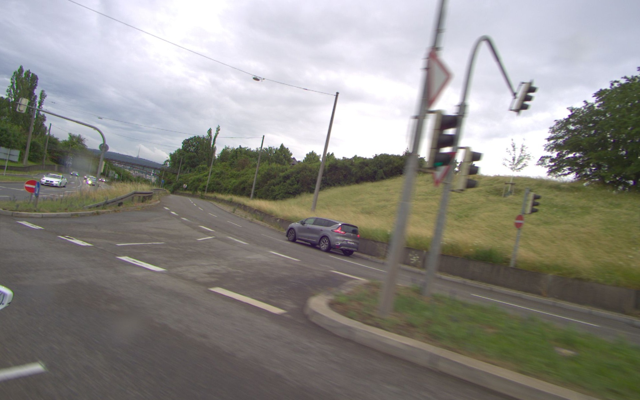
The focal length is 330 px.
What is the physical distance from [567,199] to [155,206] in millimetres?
26849

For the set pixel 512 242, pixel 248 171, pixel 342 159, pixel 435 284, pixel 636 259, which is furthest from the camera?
pixel 248 171

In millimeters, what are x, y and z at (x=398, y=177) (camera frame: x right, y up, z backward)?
(9354, 3603, -39750)

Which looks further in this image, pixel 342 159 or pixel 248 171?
pixel 248 171

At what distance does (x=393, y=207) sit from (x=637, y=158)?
56.1ft

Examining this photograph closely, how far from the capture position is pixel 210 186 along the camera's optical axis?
249 feet

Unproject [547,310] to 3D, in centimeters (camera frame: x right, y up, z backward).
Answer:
(664, -286, -967)

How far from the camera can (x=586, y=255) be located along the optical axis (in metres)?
13.5

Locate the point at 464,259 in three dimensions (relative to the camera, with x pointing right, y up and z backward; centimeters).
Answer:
(627, -213, -1445)

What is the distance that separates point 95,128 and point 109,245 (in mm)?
20472

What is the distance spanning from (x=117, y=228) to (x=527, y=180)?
92.2 ft

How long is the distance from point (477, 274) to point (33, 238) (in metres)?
15.0

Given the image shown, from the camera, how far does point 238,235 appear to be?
14999 mm

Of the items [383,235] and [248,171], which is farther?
[248,171]

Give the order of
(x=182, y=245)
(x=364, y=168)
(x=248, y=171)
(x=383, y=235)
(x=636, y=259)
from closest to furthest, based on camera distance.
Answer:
(x=182, y=245), (x=636, y=259), (x=383, y=235), (x=364, y=168), (x=248, y=171)

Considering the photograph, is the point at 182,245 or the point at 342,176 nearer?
the point at 182,245

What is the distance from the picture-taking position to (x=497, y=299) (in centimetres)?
1000

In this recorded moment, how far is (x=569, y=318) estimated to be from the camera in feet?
27.9

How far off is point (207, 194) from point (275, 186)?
111 ft

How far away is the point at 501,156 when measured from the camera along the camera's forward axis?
83.1 feet

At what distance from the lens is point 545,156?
31.9m

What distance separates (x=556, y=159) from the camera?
3065 centimetres

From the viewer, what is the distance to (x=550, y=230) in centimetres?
1654
